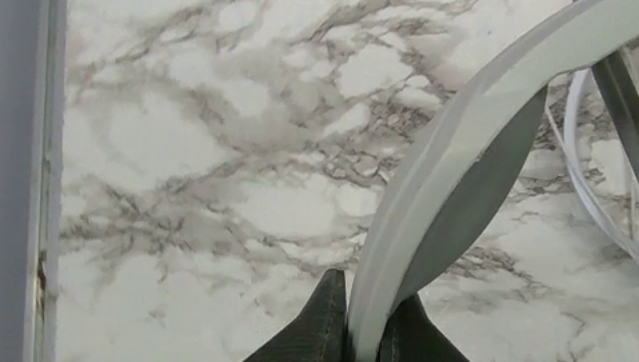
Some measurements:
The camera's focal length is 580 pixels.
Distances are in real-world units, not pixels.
d(point (531, 194), point (515, 203)): 13 mm
distance from point (246, 345) to point (287, 246): 79 mm
deeper of point (287, 246) and point (386, 307): point (287, 246)
straight-line distance point (198, 66) to point (386, 307): 430 mm
